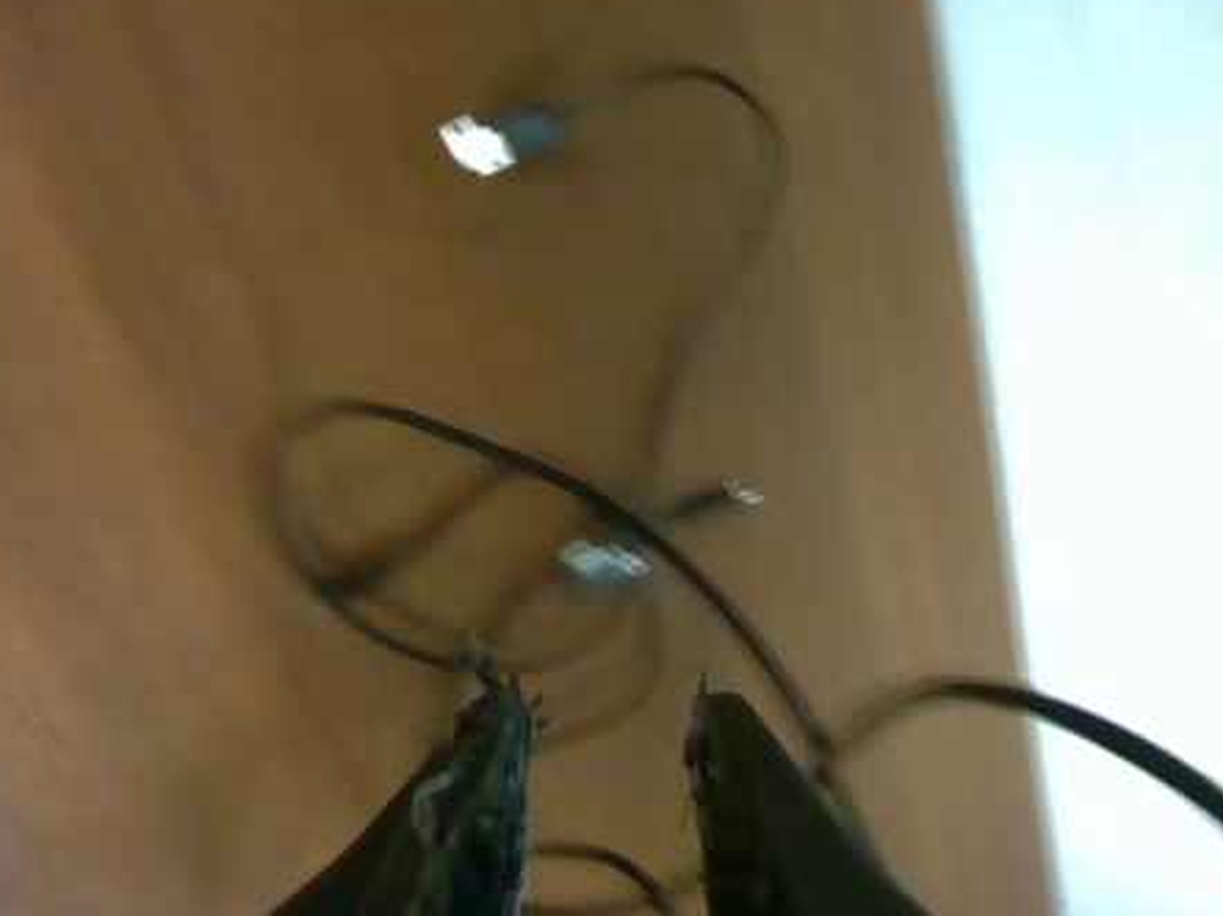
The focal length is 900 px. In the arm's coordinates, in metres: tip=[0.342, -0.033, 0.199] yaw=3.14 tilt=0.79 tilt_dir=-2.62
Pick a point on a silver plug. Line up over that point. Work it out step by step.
Silver plug: at (482, 139)
Going straight down, the gripper lands at: (141, 482)
Offset right in the picture ~ 0.111 m
Offset up in the picture ~ 0.110 m
Picture right, in the arm's axes = (cos(yaw), sin(yaw)) = (cos(3.14), sin(3.14)) = (-1.000, 0.002)
Picture up, in the arm's axes = (-sin(yaw), cos(yaw)) = (-0.002, -1.000)
Move = offset right * picture right + offset up * picture up = 0.111 * (-1.000, 0.002) + 0.110 * (-0.002, -1.000) = (-0.111, -0.110) m
Goal = tip + move = (0.342, -0.033) + (-0.111, -0.110) = (0.231, -0.143) m
Length of the move = sqrt((-0.111)**2 + (-0.110)**2) = 0.156 m
Lined up before moving (within 0.02 m)? 0.156 >= 0.02, so no
